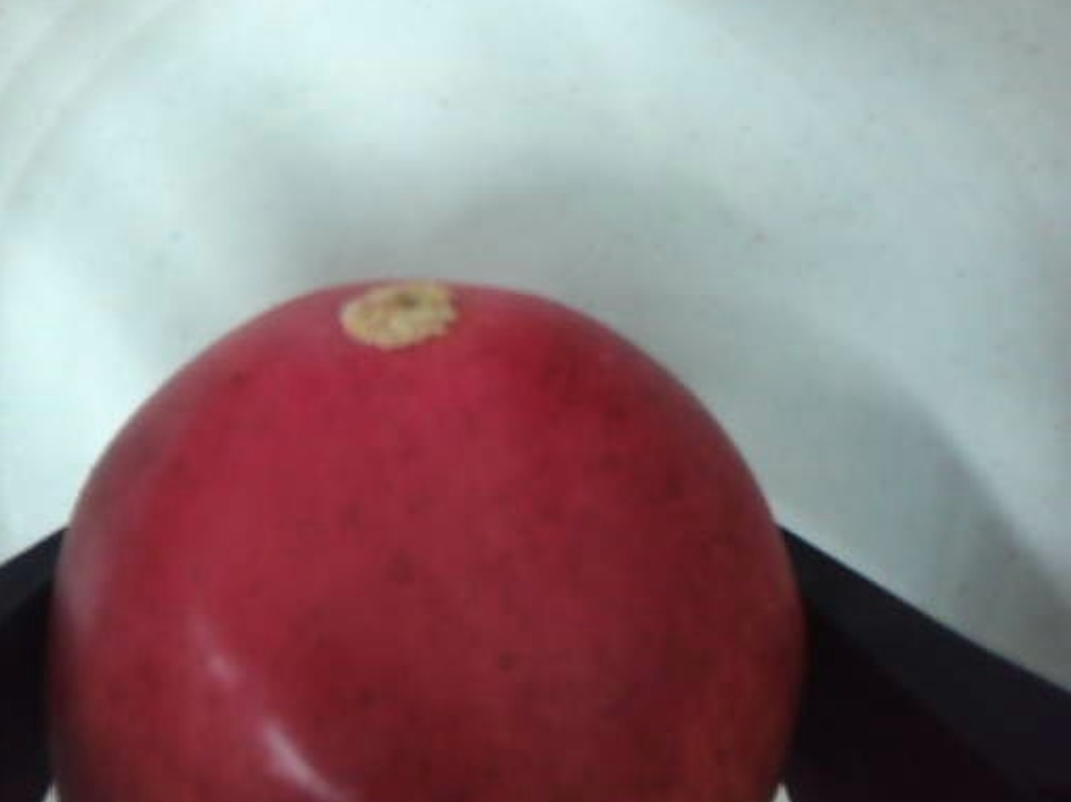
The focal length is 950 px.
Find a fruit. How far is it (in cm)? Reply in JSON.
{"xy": [419, 554], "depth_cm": 7.5}
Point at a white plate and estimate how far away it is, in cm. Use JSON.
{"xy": [708, 74], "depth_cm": 13.5}
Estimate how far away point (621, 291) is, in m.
0.141
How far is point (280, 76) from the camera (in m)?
0.146
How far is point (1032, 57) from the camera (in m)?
0.112
